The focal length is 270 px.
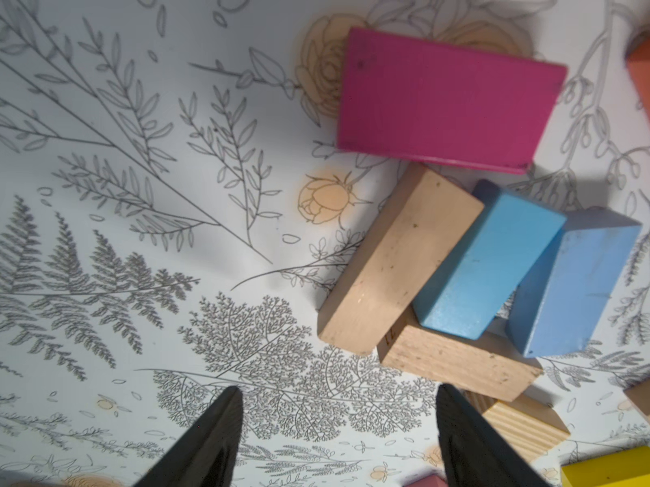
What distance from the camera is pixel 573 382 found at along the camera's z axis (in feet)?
0.49

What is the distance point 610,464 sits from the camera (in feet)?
0.59

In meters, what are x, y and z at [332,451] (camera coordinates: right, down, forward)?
(0.005, 0.126, 0.177)

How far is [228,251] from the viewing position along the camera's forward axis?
11.2 cm

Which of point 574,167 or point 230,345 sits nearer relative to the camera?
point 574,167

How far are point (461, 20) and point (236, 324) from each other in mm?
136

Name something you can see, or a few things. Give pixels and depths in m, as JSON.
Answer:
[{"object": "magenta block", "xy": [449, 101], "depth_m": 0.075}]

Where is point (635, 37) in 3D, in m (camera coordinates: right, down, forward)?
(0.094, -0.058, 0.078)

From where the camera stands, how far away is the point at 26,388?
0.481 ft

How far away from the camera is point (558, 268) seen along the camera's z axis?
0.322ft

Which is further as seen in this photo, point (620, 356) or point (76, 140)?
point (620, 356)

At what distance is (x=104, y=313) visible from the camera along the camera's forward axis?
0.13 m

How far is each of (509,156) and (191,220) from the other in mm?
110

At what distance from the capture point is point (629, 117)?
0.09 meters

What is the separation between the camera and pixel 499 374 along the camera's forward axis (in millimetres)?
124

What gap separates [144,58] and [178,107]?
14 mm

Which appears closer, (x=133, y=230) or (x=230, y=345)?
(x=133, y=230)

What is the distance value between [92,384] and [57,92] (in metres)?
0.13
